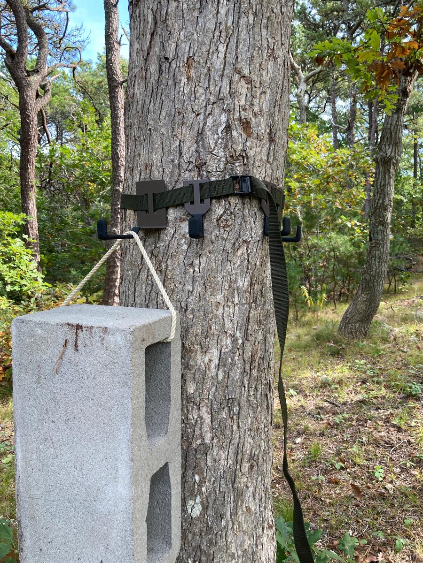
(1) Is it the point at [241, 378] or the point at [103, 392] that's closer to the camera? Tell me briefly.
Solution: Looks like the point at [103, 392].
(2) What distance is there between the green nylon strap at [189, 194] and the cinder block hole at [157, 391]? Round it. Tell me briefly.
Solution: Approximately 29cm.
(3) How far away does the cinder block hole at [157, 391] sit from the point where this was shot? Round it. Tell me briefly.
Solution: Depth: 74cm.
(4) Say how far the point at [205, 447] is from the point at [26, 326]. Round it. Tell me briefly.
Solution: Somewhere around 32cm.
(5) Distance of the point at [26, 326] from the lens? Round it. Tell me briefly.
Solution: 70cm.
